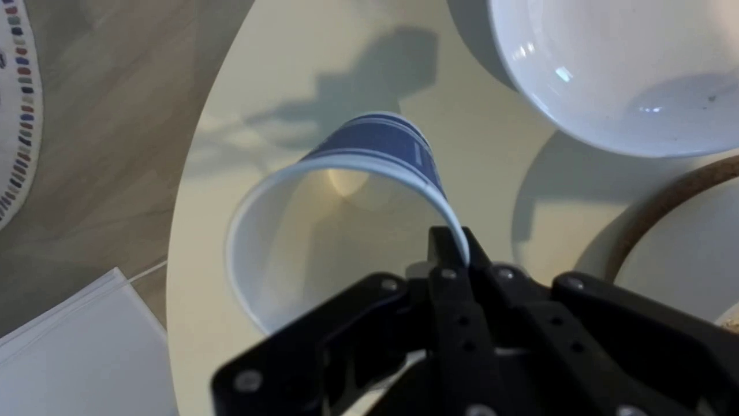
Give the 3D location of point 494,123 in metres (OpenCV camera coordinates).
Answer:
(0.081, -0.057, 0.282)

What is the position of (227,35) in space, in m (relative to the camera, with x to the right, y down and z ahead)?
(-0.360, -0.428, 1.044)

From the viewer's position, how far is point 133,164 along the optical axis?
3.979 feet

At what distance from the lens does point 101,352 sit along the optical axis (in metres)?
1.19

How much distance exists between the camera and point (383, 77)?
0.29m

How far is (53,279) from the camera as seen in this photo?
141.6cm

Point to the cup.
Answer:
(381,136)

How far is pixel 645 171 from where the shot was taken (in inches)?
10.69

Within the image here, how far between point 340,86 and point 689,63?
8.18 inches

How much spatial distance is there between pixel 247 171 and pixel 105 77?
1.07 metres

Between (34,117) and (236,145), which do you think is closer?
(236,145)

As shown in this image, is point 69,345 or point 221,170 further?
point 69,345

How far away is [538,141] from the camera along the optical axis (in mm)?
279

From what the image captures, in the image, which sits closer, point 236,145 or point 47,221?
point 236,145

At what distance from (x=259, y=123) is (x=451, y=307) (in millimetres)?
255

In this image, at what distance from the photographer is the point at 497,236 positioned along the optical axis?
30.6 cm

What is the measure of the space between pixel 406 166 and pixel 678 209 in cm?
19.6

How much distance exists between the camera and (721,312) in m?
0.18
